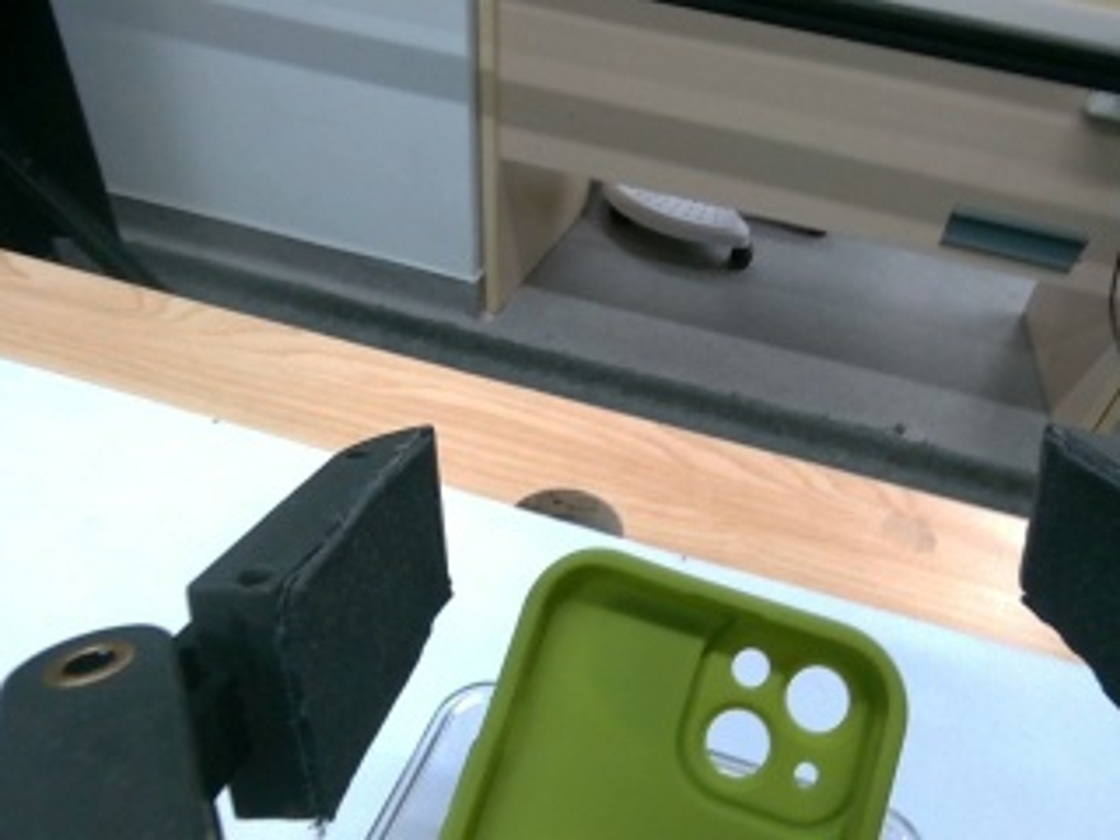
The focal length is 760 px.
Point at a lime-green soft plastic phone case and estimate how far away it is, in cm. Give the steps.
Location: (649, 656)
Endpoints: (498, 694), (901, 694)
Size in the image = 901 − 498 = 403 px
Actual size ≈ 7.7 cm
Depth = focal length × actual size / size in the image = 760 × 7.7 / 403 = 14.5 cm
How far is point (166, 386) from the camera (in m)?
0.36
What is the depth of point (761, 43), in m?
1.13
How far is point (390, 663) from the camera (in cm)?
8.7
